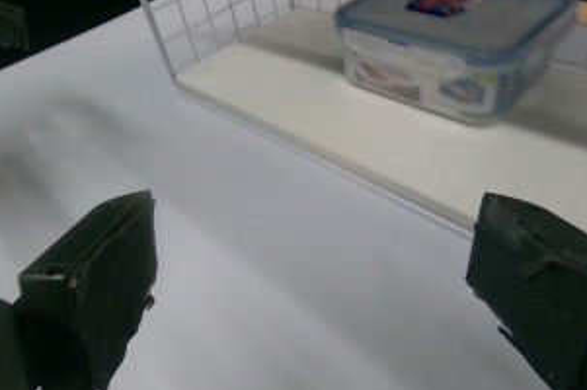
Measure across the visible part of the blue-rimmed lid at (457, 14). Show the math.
True span ≈ 12.2 cm
Opposite edges: (351, 1), (546, 26)
Apparent span = √((546 - 351)² + (26 - 1)²) = 197 px
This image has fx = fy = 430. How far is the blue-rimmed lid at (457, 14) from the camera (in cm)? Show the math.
Depth = focal length × true span / apparent span = 430 × 12.2 / 197 = 26.6 cm
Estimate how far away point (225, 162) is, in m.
0.295
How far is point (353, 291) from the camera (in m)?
0.206
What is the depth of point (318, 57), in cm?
35.3
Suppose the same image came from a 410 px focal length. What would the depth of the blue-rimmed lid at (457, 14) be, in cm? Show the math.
Depth = focal length × true span / apparent span = 410 × 12.2 / 197 = 25.4 cm
